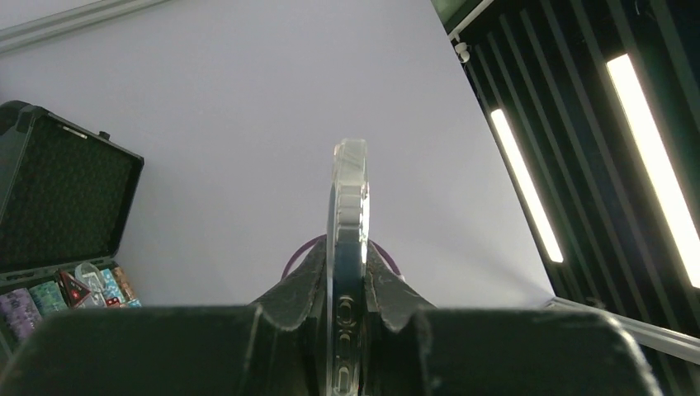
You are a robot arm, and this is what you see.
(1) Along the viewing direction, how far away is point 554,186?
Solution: about 241.0 centimetres
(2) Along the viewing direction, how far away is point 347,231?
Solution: about 10.1 centimetres
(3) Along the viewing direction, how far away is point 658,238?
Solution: about 193.9 centimetres
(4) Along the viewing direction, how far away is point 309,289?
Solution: about 9.0 centimetres
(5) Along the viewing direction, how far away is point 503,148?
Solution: about 264.2 centimetres
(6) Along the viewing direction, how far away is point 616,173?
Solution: about 190.9 centimetres
